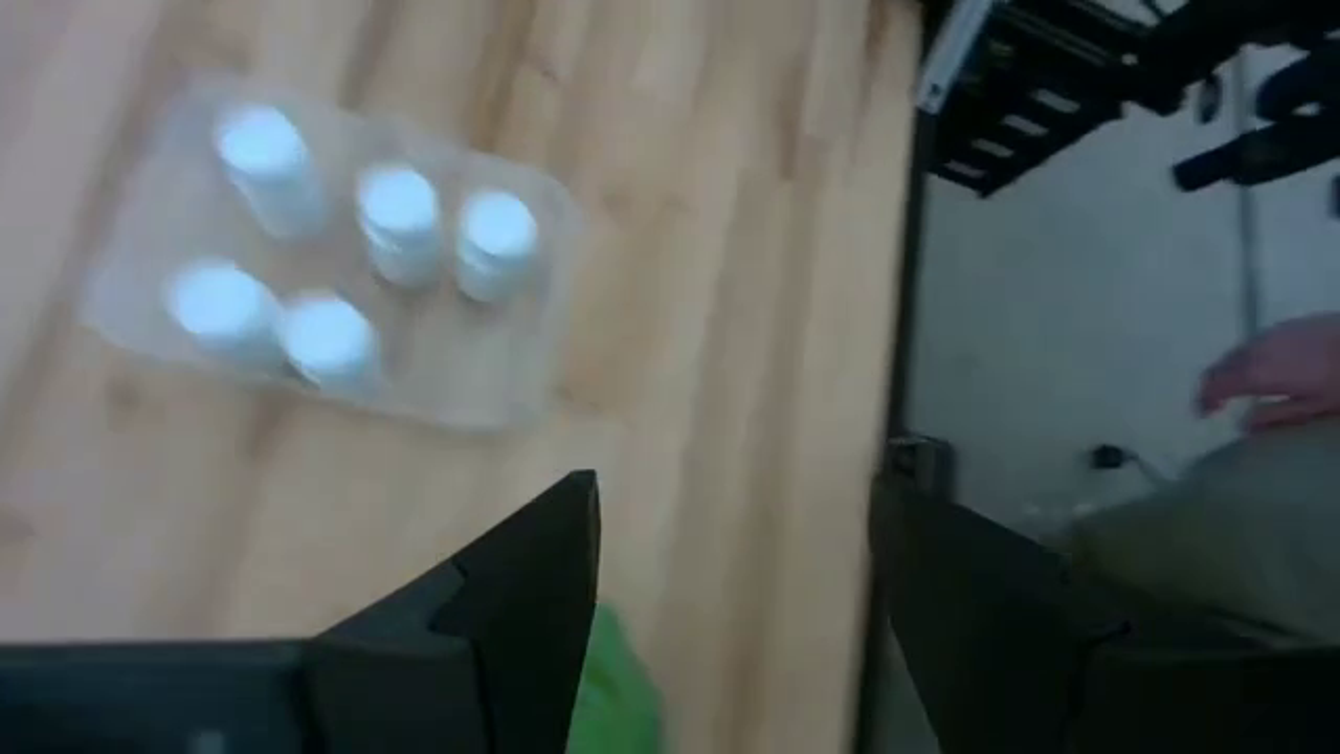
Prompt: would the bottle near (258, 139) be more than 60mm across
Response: No

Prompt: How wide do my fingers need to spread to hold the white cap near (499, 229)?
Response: About 4.0cm

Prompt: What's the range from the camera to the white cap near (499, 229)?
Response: About 36.3cm

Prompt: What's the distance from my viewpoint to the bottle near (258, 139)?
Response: About 34.7cm

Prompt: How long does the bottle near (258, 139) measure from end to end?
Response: About 7.9cm

